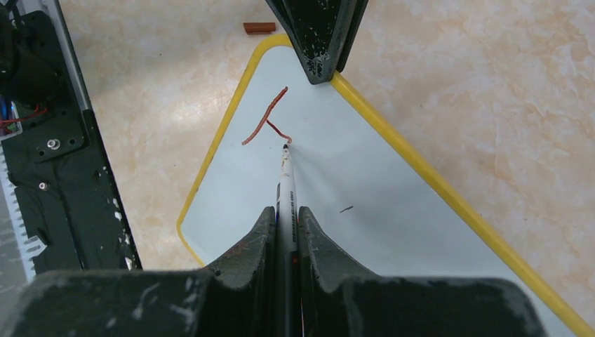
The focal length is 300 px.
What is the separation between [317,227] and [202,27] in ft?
1.267

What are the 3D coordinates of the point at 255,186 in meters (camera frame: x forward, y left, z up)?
(0.223, 0.031, -0.012)

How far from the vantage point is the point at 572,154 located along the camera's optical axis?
376mm

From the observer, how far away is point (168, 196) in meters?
0.378

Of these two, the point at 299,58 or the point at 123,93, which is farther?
the point at 123,93

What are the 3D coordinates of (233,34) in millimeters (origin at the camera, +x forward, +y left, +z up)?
(402, 86, 182)

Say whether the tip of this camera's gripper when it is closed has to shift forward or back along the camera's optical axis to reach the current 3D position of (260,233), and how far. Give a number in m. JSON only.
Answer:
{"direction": "back", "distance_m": 0.045}

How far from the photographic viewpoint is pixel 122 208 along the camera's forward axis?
38.0 centimetres

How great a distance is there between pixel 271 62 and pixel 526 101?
1.234 ft

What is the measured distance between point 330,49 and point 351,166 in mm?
62

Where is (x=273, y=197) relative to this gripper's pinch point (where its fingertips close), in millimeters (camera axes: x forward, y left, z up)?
(66, 13, 1)

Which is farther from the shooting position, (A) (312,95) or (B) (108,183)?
(B) (108,183)

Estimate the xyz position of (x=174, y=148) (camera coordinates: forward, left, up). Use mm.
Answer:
(385, 157, 28)

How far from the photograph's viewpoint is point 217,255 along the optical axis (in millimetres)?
312

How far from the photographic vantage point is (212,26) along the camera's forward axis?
0.404m

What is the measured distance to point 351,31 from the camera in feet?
0.460

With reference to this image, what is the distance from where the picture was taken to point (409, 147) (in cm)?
14.8

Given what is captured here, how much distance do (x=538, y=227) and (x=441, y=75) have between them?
0.222 metres

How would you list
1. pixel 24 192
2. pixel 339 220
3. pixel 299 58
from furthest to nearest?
pixel 24 192
pixel 339 220
pixel 299 58

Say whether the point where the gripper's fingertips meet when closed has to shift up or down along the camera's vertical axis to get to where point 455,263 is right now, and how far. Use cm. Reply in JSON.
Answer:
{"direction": "down", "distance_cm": 2.7}

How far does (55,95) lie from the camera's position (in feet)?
1.254

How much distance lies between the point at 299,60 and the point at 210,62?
28.7 cm

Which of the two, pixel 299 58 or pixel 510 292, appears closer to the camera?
pixel 510 292

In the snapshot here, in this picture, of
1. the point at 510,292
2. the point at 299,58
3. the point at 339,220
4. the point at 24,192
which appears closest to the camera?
the point at 510,292

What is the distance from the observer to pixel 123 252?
0.369 metres

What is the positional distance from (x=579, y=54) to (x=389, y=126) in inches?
16.64

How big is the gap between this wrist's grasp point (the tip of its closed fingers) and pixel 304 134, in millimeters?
52
